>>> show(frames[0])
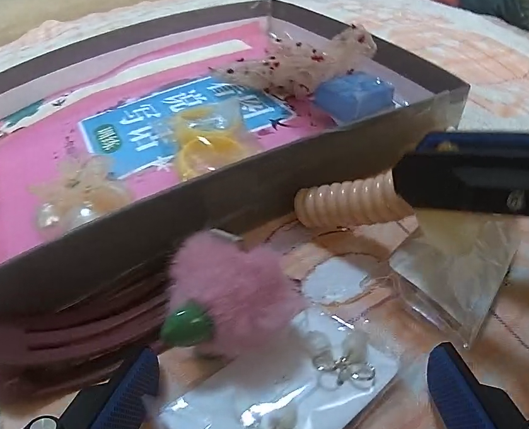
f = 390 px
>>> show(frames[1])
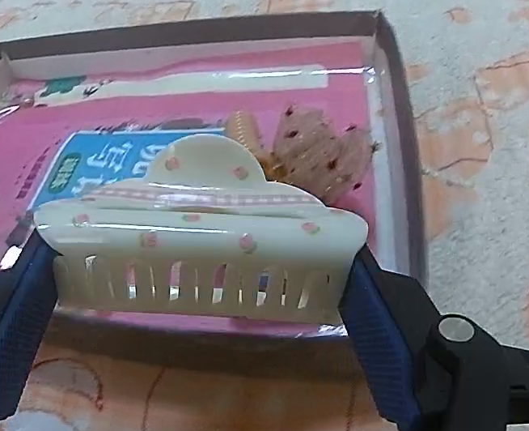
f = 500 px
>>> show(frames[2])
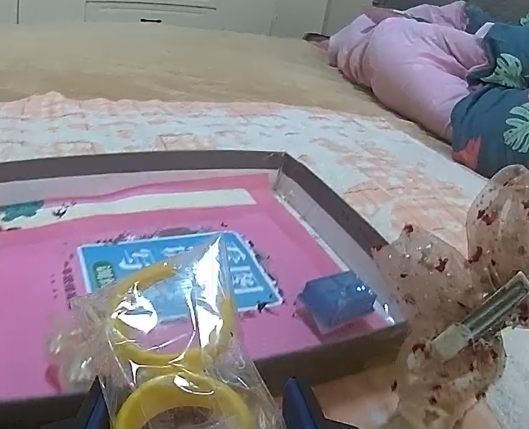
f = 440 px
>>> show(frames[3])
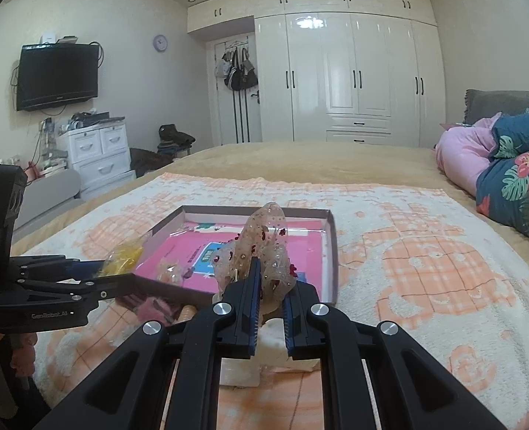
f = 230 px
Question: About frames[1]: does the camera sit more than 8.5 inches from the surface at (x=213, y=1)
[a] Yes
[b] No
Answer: [a] Yes

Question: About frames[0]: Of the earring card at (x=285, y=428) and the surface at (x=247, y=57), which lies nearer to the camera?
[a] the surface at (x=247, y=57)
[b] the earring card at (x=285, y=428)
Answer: [b] the earring card at (x=285, y=428)

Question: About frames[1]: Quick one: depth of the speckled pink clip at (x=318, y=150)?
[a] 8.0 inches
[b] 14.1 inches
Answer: [a] 8.0 inches

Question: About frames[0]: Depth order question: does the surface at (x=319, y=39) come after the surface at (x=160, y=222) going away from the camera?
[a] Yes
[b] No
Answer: [a] Yes

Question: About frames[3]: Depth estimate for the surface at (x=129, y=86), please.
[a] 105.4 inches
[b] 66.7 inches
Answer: [b] 66.7 inches

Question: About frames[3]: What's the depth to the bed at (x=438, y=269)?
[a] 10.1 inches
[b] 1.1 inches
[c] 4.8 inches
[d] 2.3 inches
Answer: [a] 10.1 inches

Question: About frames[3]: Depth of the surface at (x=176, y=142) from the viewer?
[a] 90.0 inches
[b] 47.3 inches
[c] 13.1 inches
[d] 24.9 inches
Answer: [a] 90.0 inches

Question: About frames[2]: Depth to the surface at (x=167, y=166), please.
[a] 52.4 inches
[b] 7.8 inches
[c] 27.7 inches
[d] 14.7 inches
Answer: [d] 14.7 inches

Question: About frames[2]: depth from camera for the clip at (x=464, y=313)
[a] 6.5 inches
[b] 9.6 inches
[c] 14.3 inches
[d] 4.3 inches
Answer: [a] 6.5 inches

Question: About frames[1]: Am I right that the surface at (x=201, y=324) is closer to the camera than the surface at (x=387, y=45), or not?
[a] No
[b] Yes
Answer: [b] Yes

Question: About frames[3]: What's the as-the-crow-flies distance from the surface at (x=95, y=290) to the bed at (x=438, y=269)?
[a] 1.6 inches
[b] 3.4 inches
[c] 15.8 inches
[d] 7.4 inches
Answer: [c] 15.8 inches

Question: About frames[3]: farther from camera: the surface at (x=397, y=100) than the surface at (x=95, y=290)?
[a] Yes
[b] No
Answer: [a] Yes

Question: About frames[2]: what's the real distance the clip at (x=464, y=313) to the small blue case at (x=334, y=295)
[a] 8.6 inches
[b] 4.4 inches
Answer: [b] 4.4 inches

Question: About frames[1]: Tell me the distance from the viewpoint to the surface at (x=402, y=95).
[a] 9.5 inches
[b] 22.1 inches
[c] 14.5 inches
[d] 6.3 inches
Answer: [a] 9.5 inches

